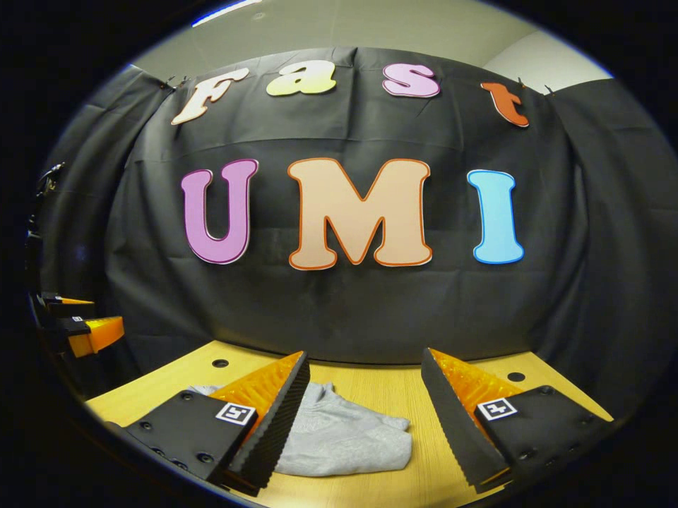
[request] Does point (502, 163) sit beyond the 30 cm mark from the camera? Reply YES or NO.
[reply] YES.
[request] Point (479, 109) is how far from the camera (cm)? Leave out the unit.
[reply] 52.1
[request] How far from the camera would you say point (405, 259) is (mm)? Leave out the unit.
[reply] 558
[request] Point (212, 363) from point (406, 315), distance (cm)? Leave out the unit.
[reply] 62.0
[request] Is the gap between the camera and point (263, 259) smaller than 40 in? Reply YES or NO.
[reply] YES.
